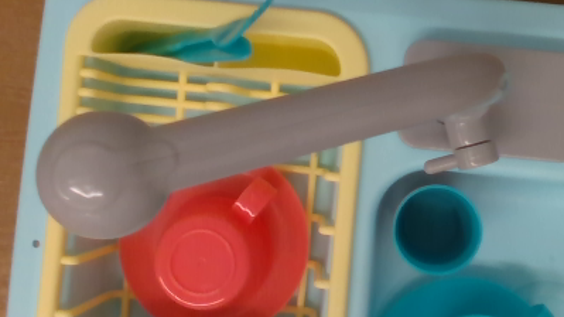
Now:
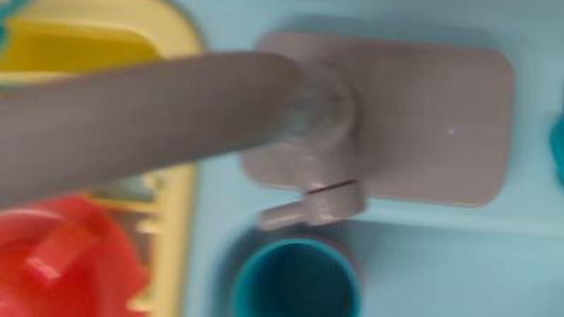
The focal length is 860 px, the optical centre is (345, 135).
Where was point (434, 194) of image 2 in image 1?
[534, 153]
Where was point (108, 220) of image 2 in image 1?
[281, 178]
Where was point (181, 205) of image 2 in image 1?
[354, 162]
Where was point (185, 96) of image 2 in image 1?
[464, 79]
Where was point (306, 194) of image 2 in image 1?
[455, 150]
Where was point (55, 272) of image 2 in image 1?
[252, 213]
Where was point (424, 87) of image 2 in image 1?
[528, 79]
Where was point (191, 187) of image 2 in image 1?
[359, 150]
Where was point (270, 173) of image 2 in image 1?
[422, 138]
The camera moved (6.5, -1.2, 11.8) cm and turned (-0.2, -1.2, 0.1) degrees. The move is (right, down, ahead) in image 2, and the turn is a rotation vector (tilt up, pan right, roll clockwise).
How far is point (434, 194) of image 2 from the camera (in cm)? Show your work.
In image 1: (534, 153)
Lens distortion: small
With the camera's turn undone = (534, 153) rotated by (0.2, 1.2, -0.1) degrees = (553, 150)
Parallax in x = 553 - 434 = 119 px
Pixels from centre = 553 - 345 = 208 px
Depth = (focal length * move right - pixels from centre * move ahead) / parallax = (860 * 6.5 - 208 * 11.8) / 119 = (5590 - 2454.4) / 119 = 3135.6 / 119 = 26.3 cm
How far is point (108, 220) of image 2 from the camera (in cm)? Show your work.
In image 1: (281, 178)
Lens distortion: small
With the camera's turn undone = (281, 178) rotated by (0.2, 1.2, -0.1) degrees = (299, 175)
Parallax in x = 299 - 108 = 191 px
Pixels from centre = 299 - 345 = -46 px
Depth = (focal length * move right - pixels from centre * move ahead) / parallax = (860 * 6.5 - (-46) * 11.8) / 191 = (5590 - (-542.8)) / 191 = 6132.8 / 191 = 32.1 cm
